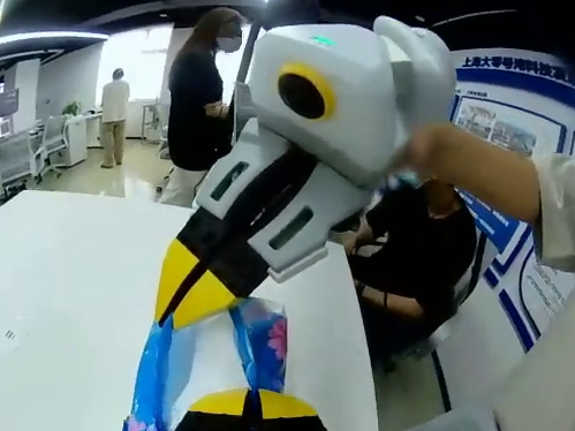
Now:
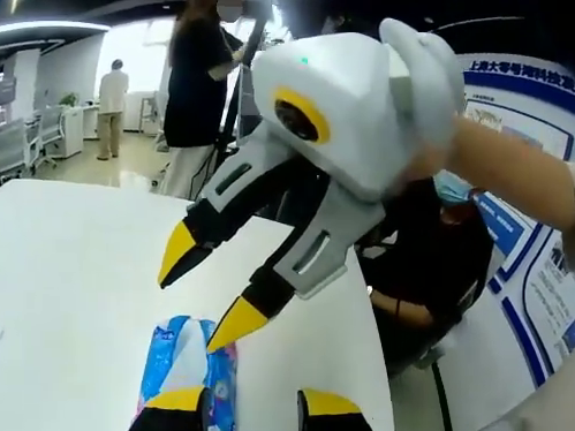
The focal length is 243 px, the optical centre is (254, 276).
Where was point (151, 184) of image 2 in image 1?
[155, 191]
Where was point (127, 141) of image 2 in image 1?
[130, 147]
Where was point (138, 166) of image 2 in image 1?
[142, 172]
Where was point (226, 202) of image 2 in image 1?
moved
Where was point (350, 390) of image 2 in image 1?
[329, 368]
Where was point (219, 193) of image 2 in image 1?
moved
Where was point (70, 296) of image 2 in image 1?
[89, 293]
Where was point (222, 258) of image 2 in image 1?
hidden
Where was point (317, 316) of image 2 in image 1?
[301, 306]
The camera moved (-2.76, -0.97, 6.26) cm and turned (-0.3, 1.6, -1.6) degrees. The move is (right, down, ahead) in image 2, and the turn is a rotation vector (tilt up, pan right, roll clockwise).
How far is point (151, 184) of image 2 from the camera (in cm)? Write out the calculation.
Match in image 1: (155, 191)
Lens distortion: too large to triangulate
Depth ≈ 213.6 cm
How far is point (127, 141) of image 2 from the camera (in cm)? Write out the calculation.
Match in image 1: (130, 147)
Lens distortion: too large to triangulate
Depth ≈ 310.9 cm
